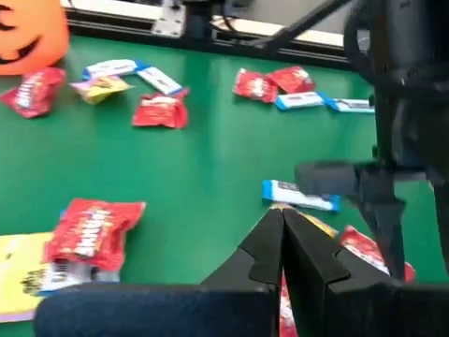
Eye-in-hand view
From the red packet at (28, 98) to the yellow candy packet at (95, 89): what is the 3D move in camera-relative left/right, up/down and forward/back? 2.8 inches right, 0.8 inches up, 1.2 inches forward
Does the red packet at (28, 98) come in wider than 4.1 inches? No
